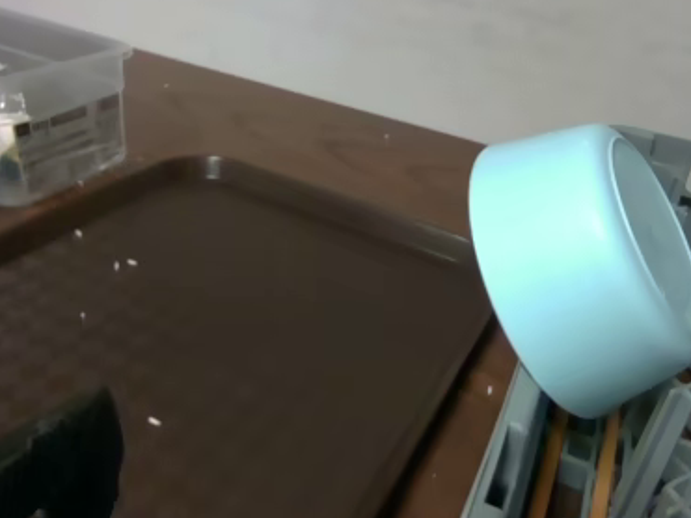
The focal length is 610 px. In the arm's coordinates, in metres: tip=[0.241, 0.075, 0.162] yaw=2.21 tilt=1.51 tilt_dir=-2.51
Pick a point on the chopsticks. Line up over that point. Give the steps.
Chopsticks: at (600, 479)
Going straight down, the gripper lands: below the image
Gap right in the image: about 0.083 m
Gap up in the image: about 0.107 m
Image right, in the arm's axes = (cos(yaw), sin(yaw)) = (cos(2.21), sin(2.21)) = (-0.597, 0.803)
Image up, in the arm's axes = (-sin(yaw), cos(yaw)) = (-0.803, -0.597)
Move = gap right * image right + gap up * image up = 0.083 * (-0.597, 0.803) + 0.107 * (-0.803, -0.597) = (-0.135, 0.003) m
Target = tip + move = (0.241, 0.075) + (-0.135, 0.003) = (0.106, 0.078) m
Length of the move = sqrt((-0.135)^2 + 0.003^2) = 0.135 m
Lined up already (within 0.02 m)? 0.135 >= 0.02, so no
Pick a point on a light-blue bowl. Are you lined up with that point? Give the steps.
Light-blue bowl: at (582, 272)
Going straight down, the gripper lands: below the image
Gap right in the image: about 0.050 m
Gap up in the image: about 0.100 m
Image right, in the arm's axes = (cos(yaw), sin(yaw)) = (cos(2.21), sin(2.21)) = (-0.597, 0.803)
Image up, in the arm's axes = (-sin(yaw), cos(yaw)) = (-0.803, -0.597)
Move = gap right * image right + gap up * image up = 0.050 * (-0.597, 0.803) + 0.100 * (-0.803, -0.597) = (-0.110, -0.020) m
Target = tip + move = (0.241, 0.075) + (-0.110, -0.020) = (0.131, 0.055) m
Length of the move = sqrt((-0.110)^2 + (-0.020)^2) = 0.112 m
Lined up (within 0.02 m)? 0.112 >= 0.02, so no
